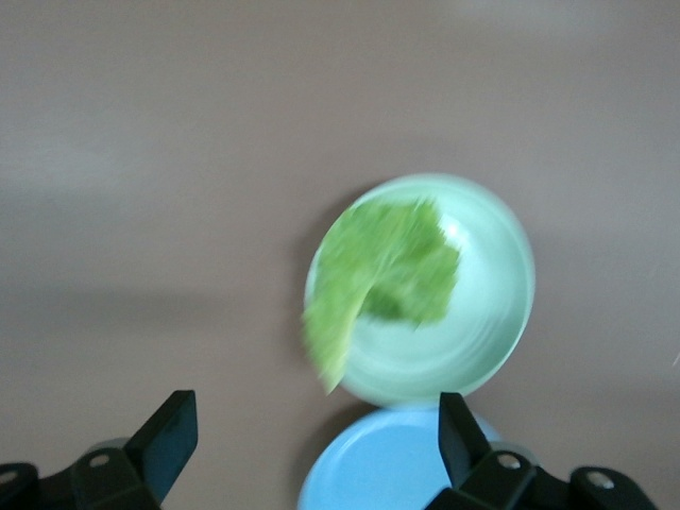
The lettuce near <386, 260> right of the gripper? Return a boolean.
True

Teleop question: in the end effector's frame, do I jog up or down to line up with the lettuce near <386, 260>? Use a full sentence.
In the tool frame, pointing straight at the lettuce near <386, 260> requires the gripper to move up.

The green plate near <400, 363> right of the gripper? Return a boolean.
True

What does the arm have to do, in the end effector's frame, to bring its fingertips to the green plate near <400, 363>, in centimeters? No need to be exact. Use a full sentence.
The TCP reaches the green plate near <400, 363> after a tool-frame translation of 6 centimeters to the right, 5 centimeters down and 21 centimeters forward.

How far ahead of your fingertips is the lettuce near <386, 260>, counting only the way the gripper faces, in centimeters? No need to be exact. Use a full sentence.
The along-axis distance from the fingertips to the lettuce near <386, 260> works out to 18 centimeters.

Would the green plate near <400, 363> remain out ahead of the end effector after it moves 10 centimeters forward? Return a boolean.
True

